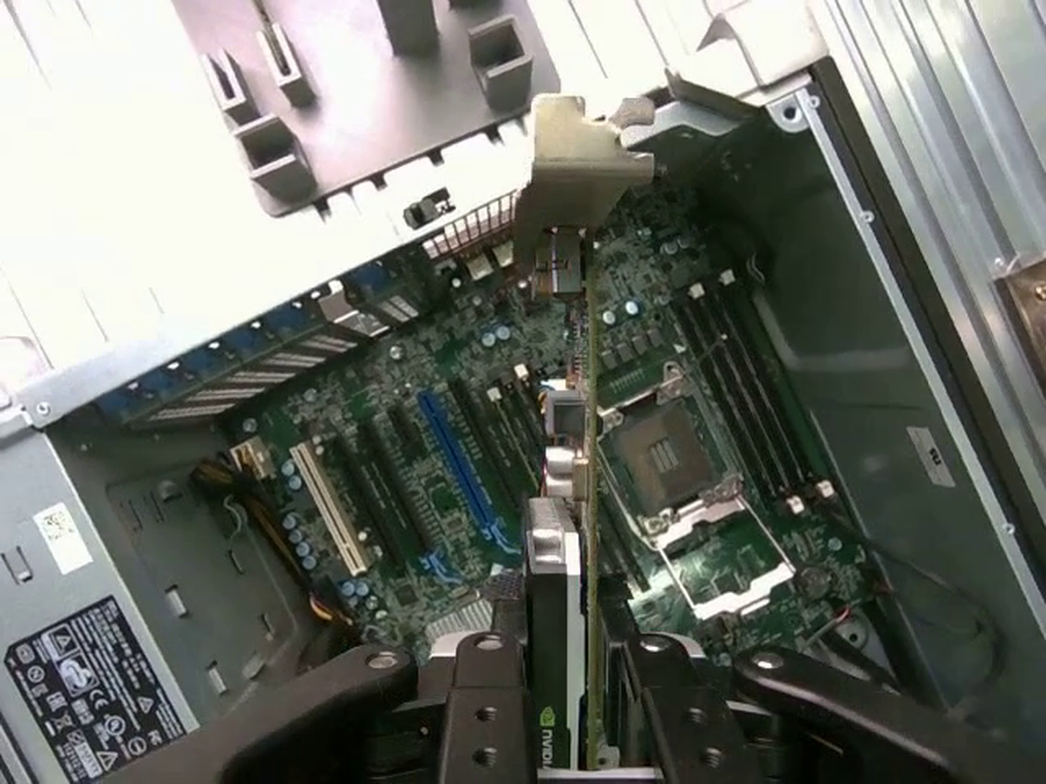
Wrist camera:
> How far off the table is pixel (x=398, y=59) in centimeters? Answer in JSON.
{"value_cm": 0.0}
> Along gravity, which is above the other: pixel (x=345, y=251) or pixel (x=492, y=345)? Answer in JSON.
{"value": "pixel (x=345, y=251)"}
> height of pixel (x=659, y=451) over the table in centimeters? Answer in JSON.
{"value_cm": 2.5}
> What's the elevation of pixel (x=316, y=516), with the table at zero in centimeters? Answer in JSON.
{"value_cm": 2.3}
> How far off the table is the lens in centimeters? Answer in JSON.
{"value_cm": 42.0}
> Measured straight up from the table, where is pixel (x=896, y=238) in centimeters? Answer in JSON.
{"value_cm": 17.2}
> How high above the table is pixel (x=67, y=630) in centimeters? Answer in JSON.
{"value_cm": 16.6}
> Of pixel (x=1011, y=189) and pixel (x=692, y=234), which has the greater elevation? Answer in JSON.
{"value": "pixel (x=692, y=234)"}
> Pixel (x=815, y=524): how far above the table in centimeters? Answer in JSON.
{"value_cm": 2.6}
